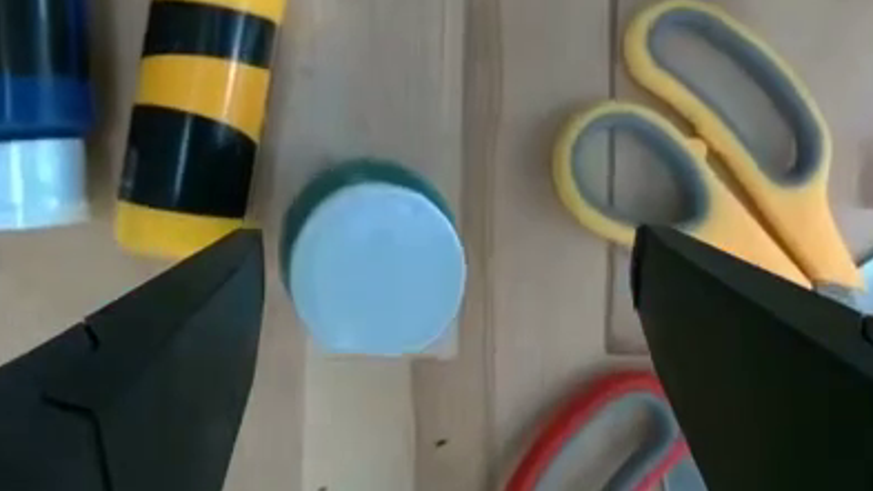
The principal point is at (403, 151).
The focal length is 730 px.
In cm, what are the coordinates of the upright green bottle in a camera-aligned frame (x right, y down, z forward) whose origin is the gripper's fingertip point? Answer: (-1.4, -0.1, 0.0)
